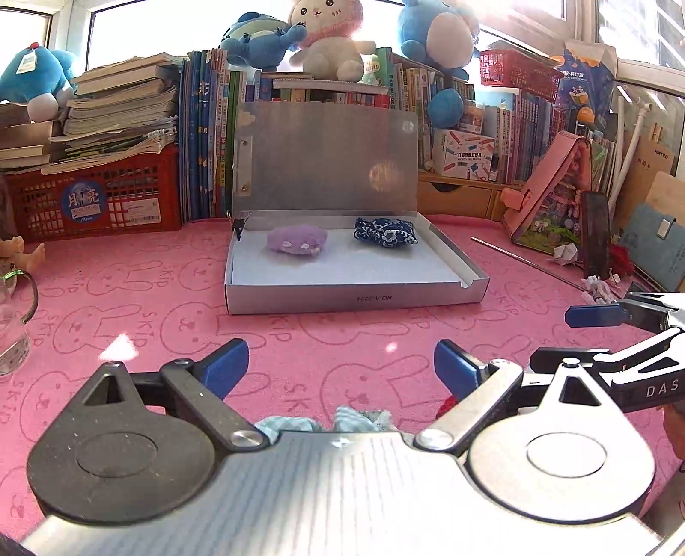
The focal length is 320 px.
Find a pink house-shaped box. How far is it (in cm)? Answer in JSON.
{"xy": [553, 202], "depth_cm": 51.2}
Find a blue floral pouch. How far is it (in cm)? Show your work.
Position in the image: (385, 231)
Edge pixels: (354, 231), (415, 234)
Size in pixels = √((415 − 354)² + (234 − 231)²) = 61 px
Real size ≈ 9.1 cm
Distance from the camera = focal length × real size ÷ size in pixels = 320 × 9.1 ÷ 61 = 47.7 cm
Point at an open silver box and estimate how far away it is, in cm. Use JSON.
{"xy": [355, 294], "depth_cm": 32.3}
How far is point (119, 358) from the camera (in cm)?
23.0
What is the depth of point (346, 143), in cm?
51.2
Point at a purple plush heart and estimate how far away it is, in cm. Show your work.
Position in the image: (298, 240)
Edge pixels: (267, 236), (326, 241)
Size in pixels = √((326 − 267)² + (241 − 236)²) = 59 px
Real size ≈ 8.2 cm
Distance from the camera = focal length × real size ÷ size in pixels = 320 × 8.2 ÷ 59 = 44.5 cm
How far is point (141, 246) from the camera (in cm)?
42.3
